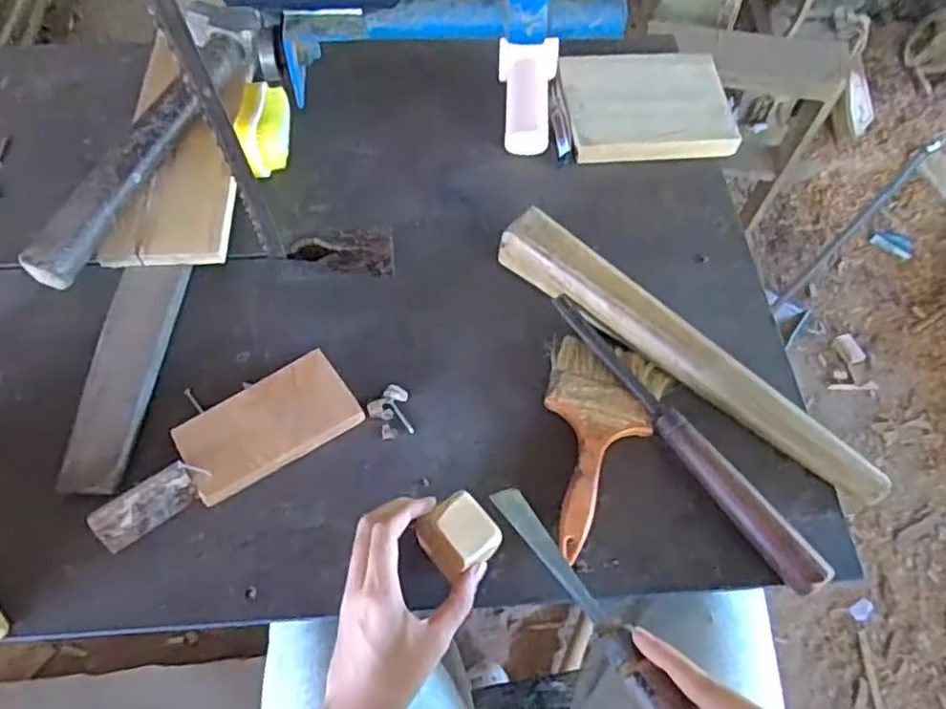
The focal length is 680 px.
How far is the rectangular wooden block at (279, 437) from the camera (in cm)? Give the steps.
Endpoints: (192, 480), (351, 391)
True size ≈ 14.3 cm
Apparent size = √((351 - 192)² + (480 - 391)²) = 182 px
Depth = focal length × true size / apparent size = 680 × 14.3 / 182 = 53.4 cm
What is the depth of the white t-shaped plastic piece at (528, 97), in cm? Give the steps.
Endpoints: (528, 44), (528, 156)
True size ≈ 11.9 cm
Apparent size = 156 - 44 = 112 px
Depth = focal length × true size / apparent size = 680 × 11.9 / 112 = 72.2 cm
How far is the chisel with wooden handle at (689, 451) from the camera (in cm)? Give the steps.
Endpoints: (551, 300), (820, 587)
True size ≈ 31.1 cm
Apparent size = √((820 - 551)² + (587 - 300)²) = 393 px
Depth = focal length × true size / apparent size = 680 × 31.1 / 393 = 53.8 cm
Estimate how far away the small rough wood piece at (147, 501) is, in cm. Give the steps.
Endpoints: (94, 535), (192, 473)
True size ≈ 8.4 cm
Apparent size = √((192 - 94)² + (535 - 473)²) = 116 px
Depth = focal length × true size / apparent size = 680 × 8.4 / 116 = 49.2 cm
